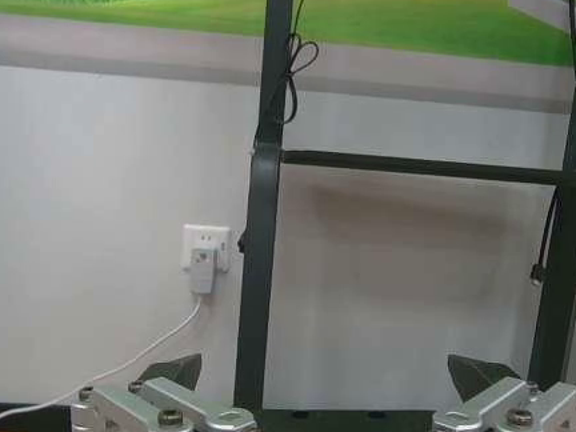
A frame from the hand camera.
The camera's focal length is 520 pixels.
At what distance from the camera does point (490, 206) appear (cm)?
around 99.8 centimeters
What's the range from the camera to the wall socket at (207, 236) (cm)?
around 97.0 centimeters
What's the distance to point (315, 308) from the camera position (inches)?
around 39.7 inches
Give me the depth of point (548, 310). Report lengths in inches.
around 34.9 inches
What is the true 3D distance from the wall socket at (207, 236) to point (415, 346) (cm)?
around 46.7 centimeters
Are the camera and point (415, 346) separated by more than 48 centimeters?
yes
